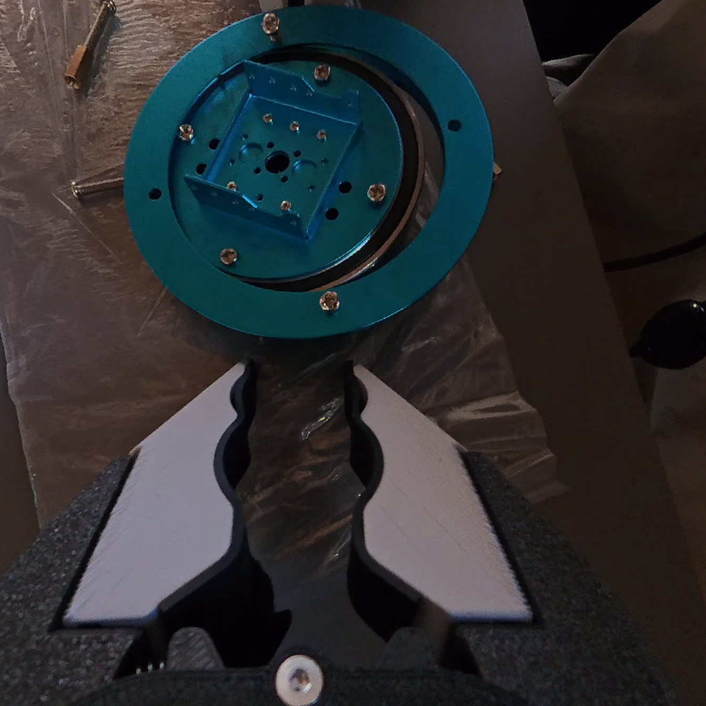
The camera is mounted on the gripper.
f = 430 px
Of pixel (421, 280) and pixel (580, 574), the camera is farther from pixel (421, 280).
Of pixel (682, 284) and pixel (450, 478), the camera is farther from pixel (682, 284).
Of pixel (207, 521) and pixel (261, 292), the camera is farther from pixel (261, 292).
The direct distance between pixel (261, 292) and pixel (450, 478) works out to 8.0 cm.
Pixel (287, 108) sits 15.2 cm from the camera.
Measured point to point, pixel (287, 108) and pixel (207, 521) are 13.7 cm apart.
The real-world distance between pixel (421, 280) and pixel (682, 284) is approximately 19.6 cm.
